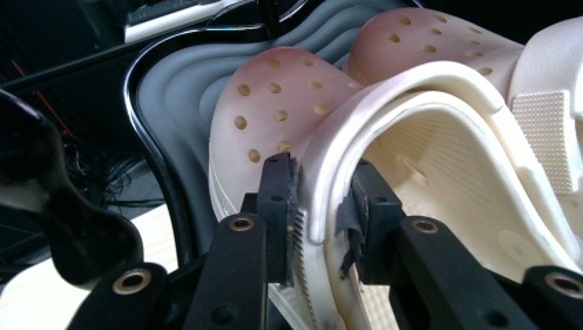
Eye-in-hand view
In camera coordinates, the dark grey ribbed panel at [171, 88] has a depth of 9.7 in.
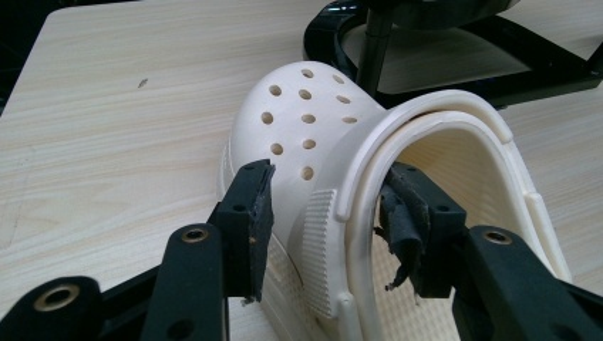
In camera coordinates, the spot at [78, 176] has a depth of 8.4 in.
